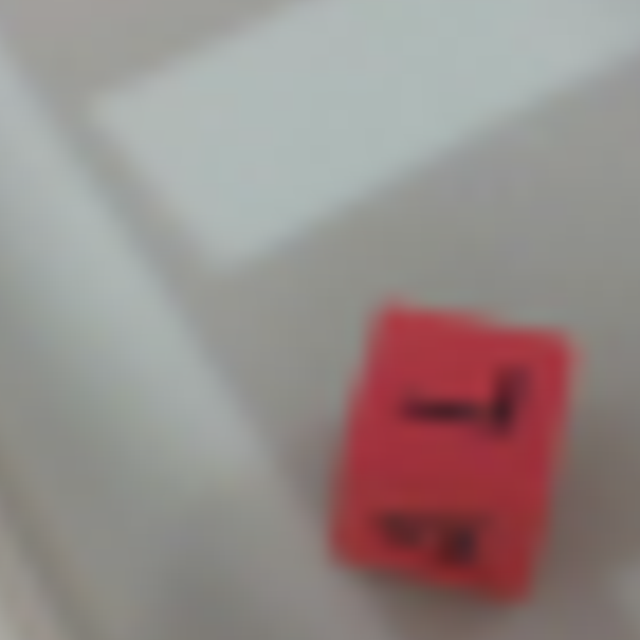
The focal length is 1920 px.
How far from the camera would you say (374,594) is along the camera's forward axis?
0.344m

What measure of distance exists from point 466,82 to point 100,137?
0.255 ft

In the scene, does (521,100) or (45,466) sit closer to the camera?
(45,466)

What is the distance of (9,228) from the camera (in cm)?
38.1

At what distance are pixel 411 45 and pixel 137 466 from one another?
0.114 metres

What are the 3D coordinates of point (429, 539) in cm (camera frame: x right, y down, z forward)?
(1.9, 3.8, 33.3)

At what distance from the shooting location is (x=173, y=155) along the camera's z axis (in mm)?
392

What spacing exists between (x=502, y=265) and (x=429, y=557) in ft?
0.236

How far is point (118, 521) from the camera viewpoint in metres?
0.350

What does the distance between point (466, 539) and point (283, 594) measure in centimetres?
3.6

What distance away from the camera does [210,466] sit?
356mm

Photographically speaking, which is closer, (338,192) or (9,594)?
(9,594)

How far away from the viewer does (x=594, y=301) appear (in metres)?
0.377

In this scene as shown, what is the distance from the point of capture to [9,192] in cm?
38.6

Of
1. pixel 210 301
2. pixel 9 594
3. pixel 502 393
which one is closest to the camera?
pixel 9 594

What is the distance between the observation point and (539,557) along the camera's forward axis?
0.346 metres

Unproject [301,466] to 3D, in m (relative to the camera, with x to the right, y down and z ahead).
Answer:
(-0.003, 0.027, 0.357)

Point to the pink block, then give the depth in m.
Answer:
[448, 448], 0.319 m
